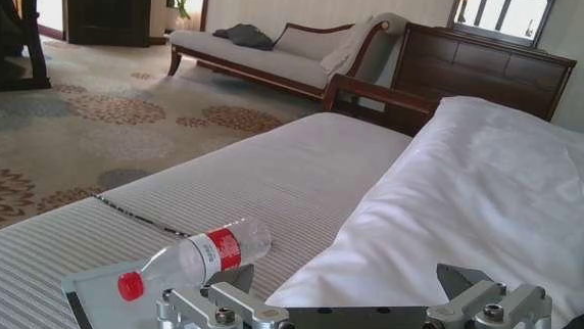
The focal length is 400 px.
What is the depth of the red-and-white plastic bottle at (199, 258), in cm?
54.6
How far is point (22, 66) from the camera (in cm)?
253.2
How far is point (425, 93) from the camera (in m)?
3.020
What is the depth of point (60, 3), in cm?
362.7
